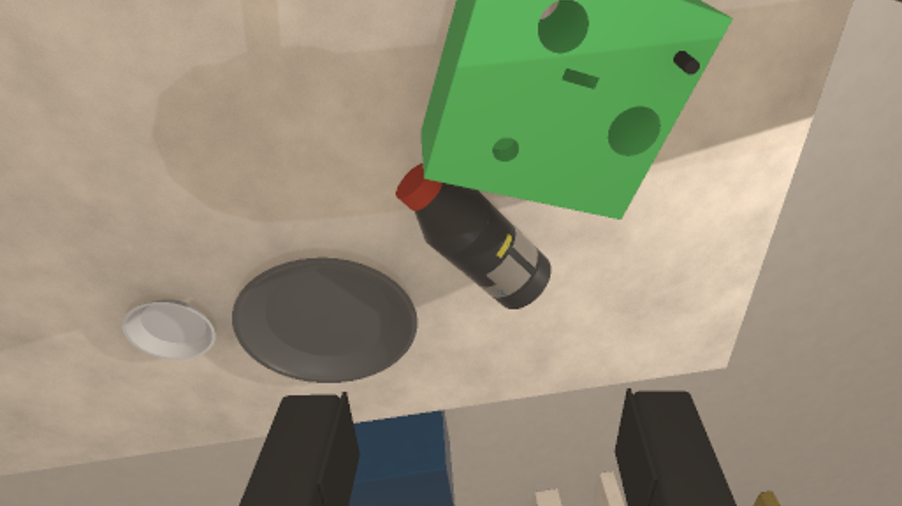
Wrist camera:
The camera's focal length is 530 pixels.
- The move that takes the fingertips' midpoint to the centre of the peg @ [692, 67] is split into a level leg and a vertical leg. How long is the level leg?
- 13.0 cm
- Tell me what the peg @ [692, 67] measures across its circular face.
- 0.8 cm
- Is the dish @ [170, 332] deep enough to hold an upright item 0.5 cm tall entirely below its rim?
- yes
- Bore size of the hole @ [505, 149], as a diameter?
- 1.5 cm
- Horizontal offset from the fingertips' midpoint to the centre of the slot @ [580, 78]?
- 7.6 cm
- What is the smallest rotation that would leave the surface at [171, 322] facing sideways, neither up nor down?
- 90 degrees
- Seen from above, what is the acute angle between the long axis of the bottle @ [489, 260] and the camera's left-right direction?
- 49 degrees
